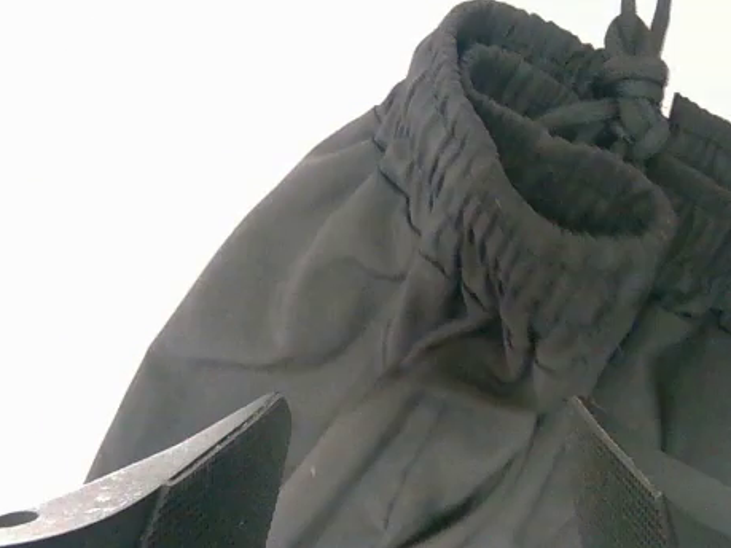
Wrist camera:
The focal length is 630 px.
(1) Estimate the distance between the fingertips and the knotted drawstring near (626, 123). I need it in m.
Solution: 0.106
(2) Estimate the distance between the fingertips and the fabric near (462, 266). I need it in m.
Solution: 0.061
